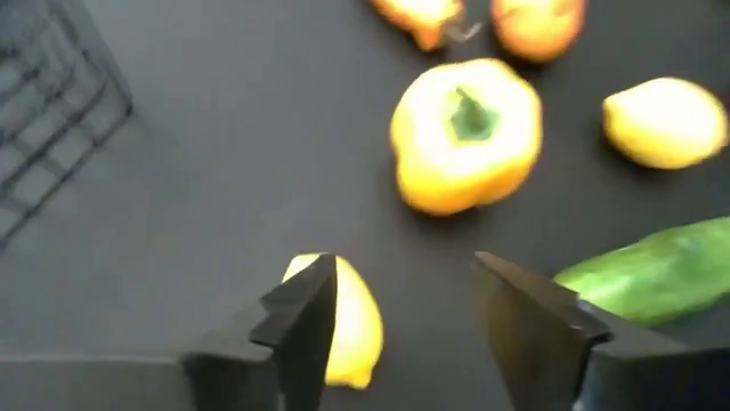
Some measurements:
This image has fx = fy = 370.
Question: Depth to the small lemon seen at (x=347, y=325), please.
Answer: The camera is 0.171 metres from the small lemon seen at (x=347, y=325).

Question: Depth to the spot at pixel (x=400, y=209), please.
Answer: The camera is 0.244 metres from the spot at pixel (x=400, y=209).

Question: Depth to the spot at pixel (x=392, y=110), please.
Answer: The camera is 0.270 metres from the spot at pixel (x=392, y=110).

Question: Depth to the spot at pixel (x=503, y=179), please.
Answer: The camera is 0.191 metres from the spot at pixel (x=503, y=179).

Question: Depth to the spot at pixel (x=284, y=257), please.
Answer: The camera is 0.226 metres from the spot at pixel (x=284, y=257).

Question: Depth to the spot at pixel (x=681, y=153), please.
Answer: The camera is 0.236 metres from the spot at pixel (x=681, y=153).

